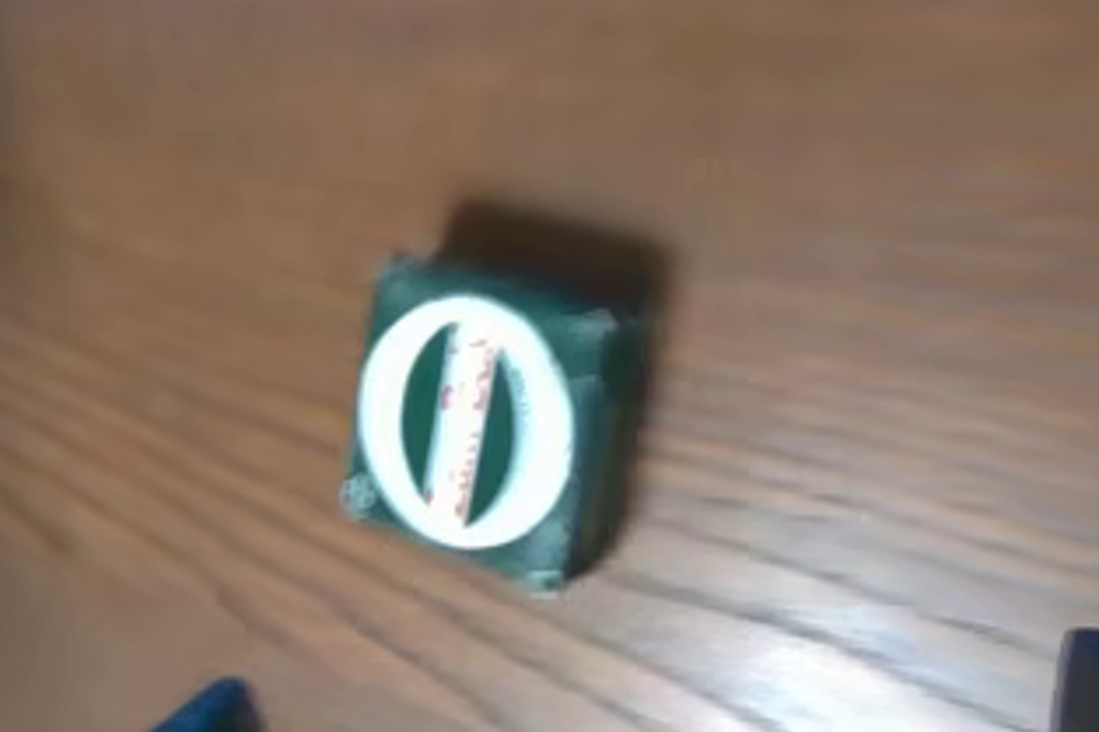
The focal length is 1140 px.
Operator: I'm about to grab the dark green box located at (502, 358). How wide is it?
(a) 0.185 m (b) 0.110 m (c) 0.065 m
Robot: (c) 0.065 m
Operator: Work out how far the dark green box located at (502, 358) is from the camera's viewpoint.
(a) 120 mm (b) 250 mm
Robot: (b) 250 mm
